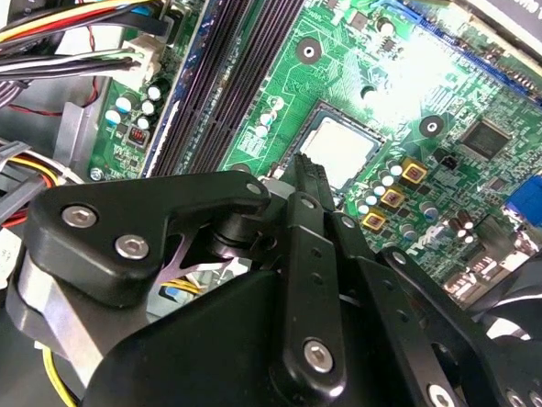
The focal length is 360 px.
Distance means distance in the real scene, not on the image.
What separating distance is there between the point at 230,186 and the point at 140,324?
0.163 feet

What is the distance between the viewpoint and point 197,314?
0.223 feet

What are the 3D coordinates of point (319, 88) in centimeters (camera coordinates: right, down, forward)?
(2.5, -5.8, 18.2)

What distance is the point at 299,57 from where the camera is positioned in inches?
6.87

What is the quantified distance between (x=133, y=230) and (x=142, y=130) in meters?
0.129

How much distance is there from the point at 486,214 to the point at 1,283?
25.4 centimetres

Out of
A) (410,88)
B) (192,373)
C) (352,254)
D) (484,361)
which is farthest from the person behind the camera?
(410,88)

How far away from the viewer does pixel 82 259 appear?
2.60 inches

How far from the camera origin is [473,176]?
0.203 meters

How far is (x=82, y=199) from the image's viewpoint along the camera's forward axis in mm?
76

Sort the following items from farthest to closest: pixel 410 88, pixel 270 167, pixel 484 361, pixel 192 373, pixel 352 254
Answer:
pixel 270 167
pixel 410 88
pixel 352 254
pixel 484 361
pixel 192 373

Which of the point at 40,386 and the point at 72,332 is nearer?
the point at 72,332

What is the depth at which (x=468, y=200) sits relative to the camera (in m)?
0.211

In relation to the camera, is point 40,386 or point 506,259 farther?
point 40,386

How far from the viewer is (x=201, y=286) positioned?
24.6cm

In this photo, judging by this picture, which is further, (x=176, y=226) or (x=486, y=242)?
(x=486, y=242)

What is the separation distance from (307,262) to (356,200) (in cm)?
13.6

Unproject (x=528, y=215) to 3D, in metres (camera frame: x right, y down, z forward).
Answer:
(0.139, 0.006, 0.192)

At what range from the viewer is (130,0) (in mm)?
129

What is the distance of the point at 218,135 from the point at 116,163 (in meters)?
0.067

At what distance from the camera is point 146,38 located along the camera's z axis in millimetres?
164

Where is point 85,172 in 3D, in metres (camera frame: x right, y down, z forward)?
(-0.111, -0.019, 0.218)

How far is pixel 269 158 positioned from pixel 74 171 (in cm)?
11.9
